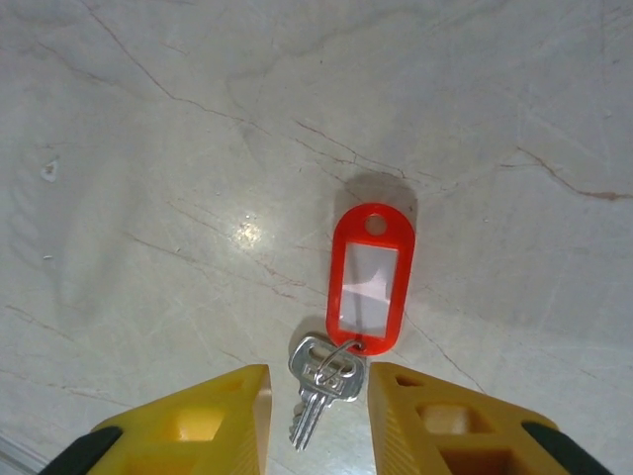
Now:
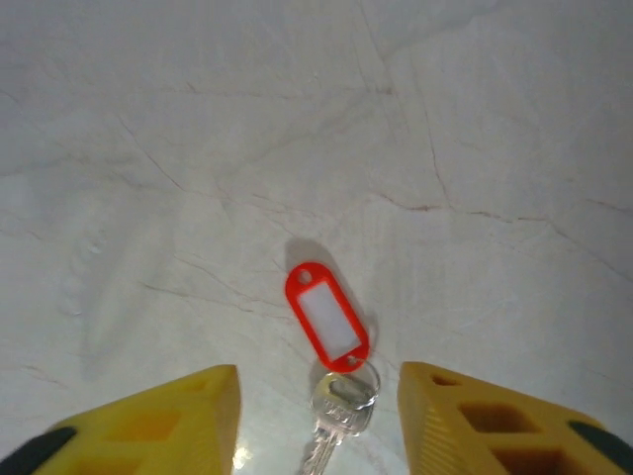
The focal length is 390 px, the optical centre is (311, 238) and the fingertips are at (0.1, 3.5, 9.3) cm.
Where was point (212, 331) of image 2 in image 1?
[236, 309]
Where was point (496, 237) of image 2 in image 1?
out of view
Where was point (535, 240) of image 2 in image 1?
out of view
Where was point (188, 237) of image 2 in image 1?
[187, 176]
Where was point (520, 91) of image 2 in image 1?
out of view
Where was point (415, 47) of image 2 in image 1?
out of view
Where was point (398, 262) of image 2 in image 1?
[531, 272]
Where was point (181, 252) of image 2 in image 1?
[180, 200]
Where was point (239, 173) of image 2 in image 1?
[271, 77]
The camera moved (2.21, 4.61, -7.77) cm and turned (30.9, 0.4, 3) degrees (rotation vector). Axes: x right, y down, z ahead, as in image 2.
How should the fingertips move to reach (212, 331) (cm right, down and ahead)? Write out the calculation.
Match in image 1: (236, 309)
Lens distortion: small
With the camera's turn undone = (236, 309) rotated by (-30.9, -0.4, -3) degrees = (221, 586)
Disparity in y = 586 - 331 = 255 px
Pixels from centre = 586 - 238 = 348 px
Depth = (focal length * move down - pixels from centre * move ahead) / disparity = (390 * 4.61 - 348 * (-7.77)) / 255 = (1797.9 - (-2703.96)) / 255 = 4501.86 / 255 = 17.7 cm
Right of the camera = (x - centre x) * depth / focal length = (212 - 311) * 17.7 / 390 = -4.5 cm
Down from the camera = (y - centre y) * depth / focal length = (331 - 238) * 17.7 / 390 = 4.2 cm
Offset = (right, down, depth) - fingertips = (-4.5, 4.2, 17.7) - (0.1, 3.5, 9.3) = (-4.6, 0.7, 8.4) cm
If I closed now, would that point be between the fingertips? no
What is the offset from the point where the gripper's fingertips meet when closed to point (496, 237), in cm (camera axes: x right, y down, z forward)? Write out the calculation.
Match in image 1: out of view, so can't triangulate
Depth ≈ 15.2 cm
Right of the camera = (x - centre x) * depth / focal length = (496 - 311) * 15.2 / 390 = 7.2 cm
Down from the camera = (y - centre y) * depth / focal length = (237 - 238) * 15.2 / 390 = 0.0 cm
Offset = (right, down, depth) - fingertips = (7.2, 0.0, 15.2) - (0.1, 3.5, 9.3) = (7.1, -3.5, 5.9) cm
If I closed now, would that point be between the fingertips? no
